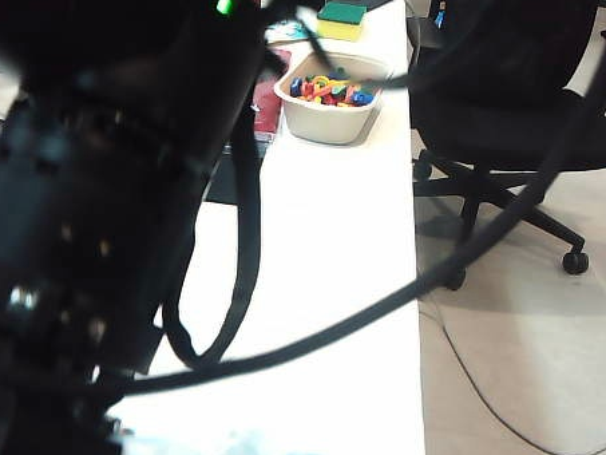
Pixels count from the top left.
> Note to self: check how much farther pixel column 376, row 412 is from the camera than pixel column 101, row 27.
I'd say 23.1 cm.
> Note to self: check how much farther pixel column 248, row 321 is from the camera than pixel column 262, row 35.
I'd say 26.2 cm.
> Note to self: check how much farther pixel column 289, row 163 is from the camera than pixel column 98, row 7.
I'd say 48.7 cm.
